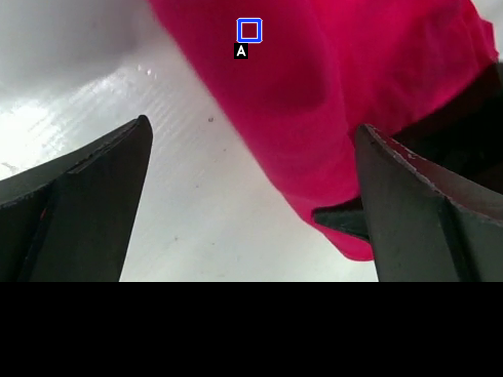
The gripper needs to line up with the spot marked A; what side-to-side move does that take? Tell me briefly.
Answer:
0.2 cm left or so.
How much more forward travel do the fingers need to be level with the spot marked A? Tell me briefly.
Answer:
Roughly 3.7 cm ahead of the tips.
